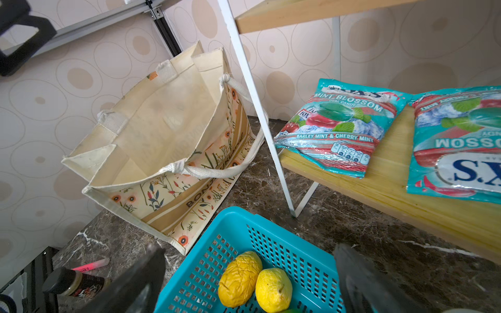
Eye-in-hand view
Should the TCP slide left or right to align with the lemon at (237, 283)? Left
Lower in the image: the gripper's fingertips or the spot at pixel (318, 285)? The spot at pixel (318, 285)
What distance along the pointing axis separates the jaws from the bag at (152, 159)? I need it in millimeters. 290 millimeters
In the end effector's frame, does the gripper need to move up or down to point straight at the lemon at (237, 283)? Down
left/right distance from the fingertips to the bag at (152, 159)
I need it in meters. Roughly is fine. Left: 0.22 meters
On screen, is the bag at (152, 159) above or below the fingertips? Above
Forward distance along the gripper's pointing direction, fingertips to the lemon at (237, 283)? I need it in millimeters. 99 millimeters
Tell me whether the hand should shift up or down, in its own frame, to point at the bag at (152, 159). Down
